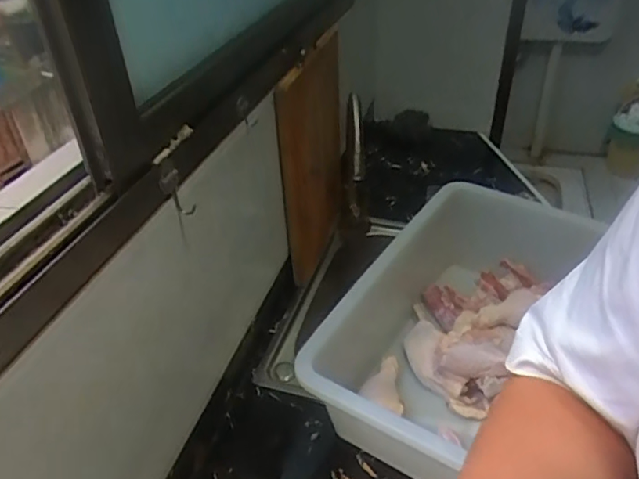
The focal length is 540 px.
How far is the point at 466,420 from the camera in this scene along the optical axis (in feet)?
2.301

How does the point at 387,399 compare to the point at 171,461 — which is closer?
the point at 171,461

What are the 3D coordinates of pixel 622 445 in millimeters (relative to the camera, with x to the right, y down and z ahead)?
(176, 120, 314)

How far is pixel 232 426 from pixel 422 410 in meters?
0.256

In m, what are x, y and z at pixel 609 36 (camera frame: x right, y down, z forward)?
(0.770, -0.539, 1.431)

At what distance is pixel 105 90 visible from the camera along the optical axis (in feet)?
1.873

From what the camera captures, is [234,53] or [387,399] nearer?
[234,53]

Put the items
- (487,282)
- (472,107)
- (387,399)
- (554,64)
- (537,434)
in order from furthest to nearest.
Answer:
(554,64) > (472,107) > (487,282) > (387,399) > (537,434)

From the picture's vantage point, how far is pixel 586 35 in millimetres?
1410

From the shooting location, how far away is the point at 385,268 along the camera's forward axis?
71.5 cm

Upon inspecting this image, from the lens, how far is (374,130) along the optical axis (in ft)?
3.511

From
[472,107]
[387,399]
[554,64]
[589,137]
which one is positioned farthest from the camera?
[589,137]

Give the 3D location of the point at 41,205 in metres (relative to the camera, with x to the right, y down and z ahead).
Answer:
(-0.222, -0.027, 0.430)

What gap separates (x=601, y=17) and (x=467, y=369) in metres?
1.068

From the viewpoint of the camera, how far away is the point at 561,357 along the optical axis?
12.95 inches

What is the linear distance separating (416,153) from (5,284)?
844 mm

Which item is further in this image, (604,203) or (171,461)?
(604,203)

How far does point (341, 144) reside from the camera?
0.833 m

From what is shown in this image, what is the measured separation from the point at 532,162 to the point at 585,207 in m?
0.209

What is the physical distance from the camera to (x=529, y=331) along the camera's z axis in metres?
0.374

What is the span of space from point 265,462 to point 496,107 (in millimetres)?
784

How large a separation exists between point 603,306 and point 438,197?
0.484m

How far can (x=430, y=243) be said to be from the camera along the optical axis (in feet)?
2.568
